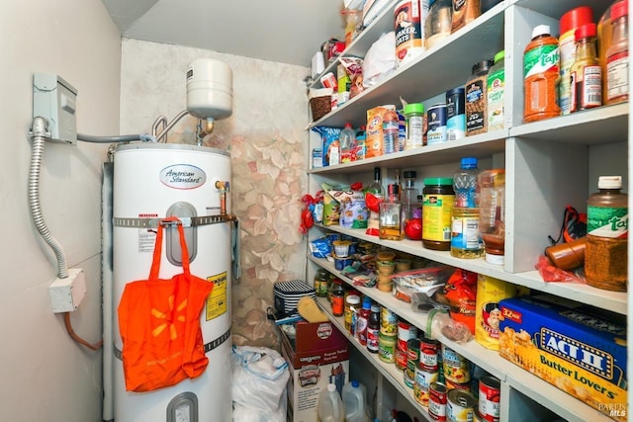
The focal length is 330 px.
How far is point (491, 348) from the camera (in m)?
0.859
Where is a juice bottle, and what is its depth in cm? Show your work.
Pixel: (541, 76)
Opposite edges: (539, 120), (543, 25)
Apparent size = √((543 - 539)² + (120 - 25)²) = 95 px
Actual size ≈ 20.3 cm
Depth = focal length · actual size / apparent size = 330 · 20.3 / 95 = 70.5 cm
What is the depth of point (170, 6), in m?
1.449
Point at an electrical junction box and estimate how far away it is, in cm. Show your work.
Pixel: (55, 106)
Opposite edges: (43, 73), (73, 144)
Apparent size = √((73 - 43)² + (144 - 73)²) = 77 px
Actual size ≈ 22.7 cm
Depth = focal length · actual size / apparent size = 330 · 22.7 / 77 = 97.3 cm
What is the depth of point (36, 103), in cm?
94.6
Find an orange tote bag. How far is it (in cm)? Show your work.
Pixel: (163, 323)
Opposite edges: (153, 388), (177, 218)
Apparent size = √((177 - 153)² + (388 - 218)²) = 172 px
Actual size ≈ 57.6 cm
Depth = focal length · actual size / apparent size = 330 · 57.6 / 172 = 110.5 cm
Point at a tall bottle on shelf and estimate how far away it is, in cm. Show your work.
Pixel: (607, 236)
Opposite edges: (605, 289), (608, 176)
Apparent size = √((608 - 605)² + (289 - 176)²) = 113 px
Actual size ≈ 22.2 cm
Depth = focal length · actual size / apparent size = 330 · 22.2 / 113 = 64.8 cm
